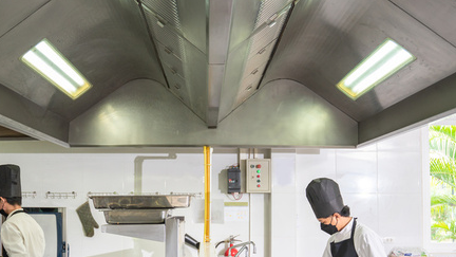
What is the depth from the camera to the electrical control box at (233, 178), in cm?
431.6
